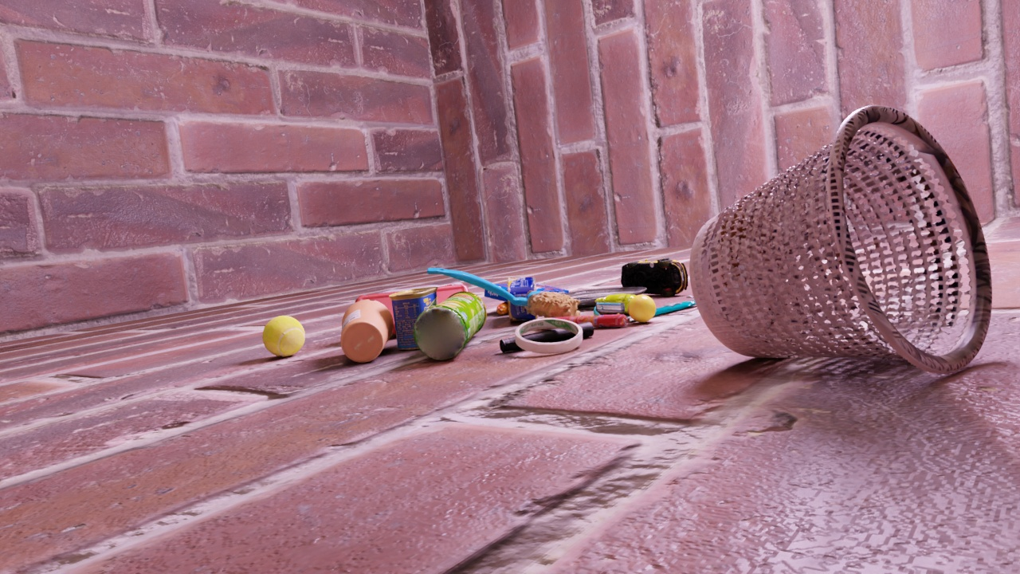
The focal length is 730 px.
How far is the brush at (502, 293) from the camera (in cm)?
114.7
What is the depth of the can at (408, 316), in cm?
110.7
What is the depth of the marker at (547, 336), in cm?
96.6
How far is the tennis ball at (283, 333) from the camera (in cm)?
116.0
